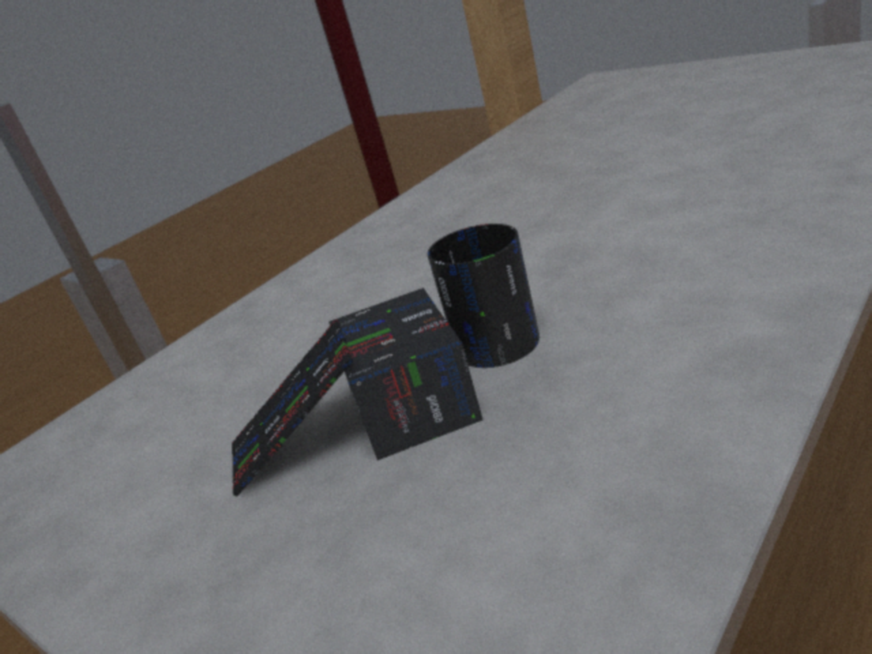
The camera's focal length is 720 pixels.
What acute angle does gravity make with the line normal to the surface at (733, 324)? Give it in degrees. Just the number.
0

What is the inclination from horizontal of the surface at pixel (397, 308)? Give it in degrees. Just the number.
0

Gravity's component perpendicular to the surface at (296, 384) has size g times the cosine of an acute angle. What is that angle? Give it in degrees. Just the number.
33

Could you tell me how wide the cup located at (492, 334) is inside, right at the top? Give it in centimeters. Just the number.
8.7

